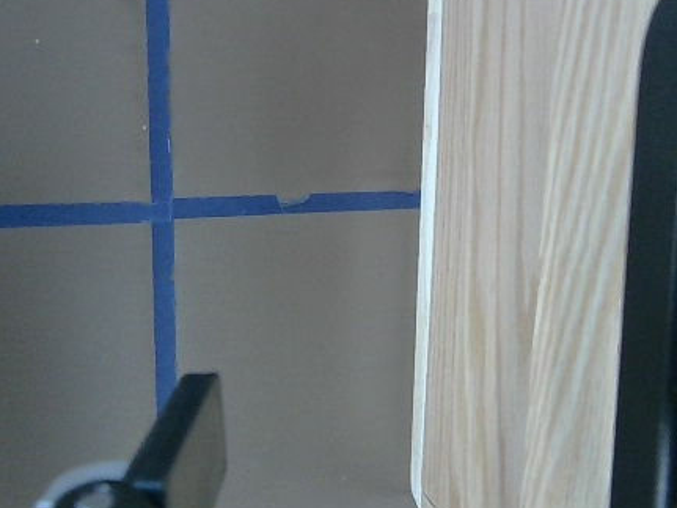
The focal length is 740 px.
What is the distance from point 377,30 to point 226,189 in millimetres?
105

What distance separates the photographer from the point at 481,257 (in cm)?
32.0

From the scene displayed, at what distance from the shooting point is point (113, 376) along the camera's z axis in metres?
0.35

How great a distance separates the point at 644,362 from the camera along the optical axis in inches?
5.27

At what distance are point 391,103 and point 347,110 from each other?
0.02 metres

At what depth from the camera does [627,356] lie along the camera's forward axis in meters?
0.14

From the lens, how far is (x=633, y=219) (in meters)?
0.13

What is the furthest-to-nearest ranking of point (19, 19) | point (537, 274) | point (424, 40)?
point (424, 40)
point (19, 19)
point (537, 274)

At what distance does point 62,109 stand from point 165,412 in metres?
0.22

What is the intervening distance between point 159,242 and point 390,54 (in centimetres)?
14.1

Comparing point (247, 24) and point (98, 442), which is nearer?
point (247, 24)

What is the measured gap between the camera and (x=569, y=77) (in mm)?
247

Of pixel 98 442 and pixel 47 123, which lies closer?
pixel 47 123

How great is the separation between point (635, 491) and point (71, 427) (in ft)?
0.92

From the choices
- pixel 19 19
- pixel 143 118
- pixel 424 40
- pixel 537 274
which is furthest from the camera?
pixel 424 40

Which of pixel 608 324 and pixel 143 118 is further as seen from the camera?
pixel 143 118

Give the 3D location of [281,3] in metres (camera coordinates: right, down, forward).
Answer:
(-0.026, -0.114, 0.332)

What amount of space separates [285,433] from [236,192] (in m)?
0.13

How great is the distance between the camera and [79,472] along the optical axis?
1.174 feet

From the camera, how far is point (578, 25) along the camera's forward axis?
239mm

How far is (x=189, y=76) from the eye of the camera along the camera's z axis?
328 millimetres

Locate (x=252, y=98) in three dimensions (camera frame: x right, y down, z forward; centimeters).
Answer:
(-4.0, -7.2, 33.9)

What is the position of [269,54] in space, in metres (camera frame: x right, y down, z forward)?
(-0.032, -0.092, 0.336)
